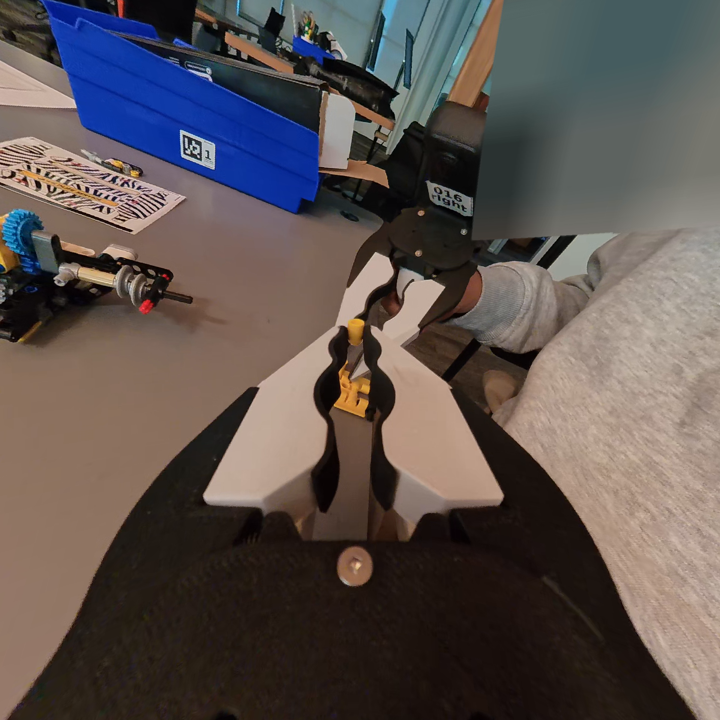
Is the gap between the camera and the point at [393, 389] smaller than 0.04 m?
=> No
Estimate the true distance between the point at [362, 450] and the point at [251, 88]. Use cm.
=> 44.4 cm
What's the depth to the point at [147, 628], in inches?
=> 1.7 in
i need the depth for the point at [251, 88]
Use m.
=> 0.367 m
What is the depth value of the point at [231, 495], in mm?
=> 65 mm
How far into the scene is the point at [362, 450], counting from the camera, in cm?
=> 20.2 cm
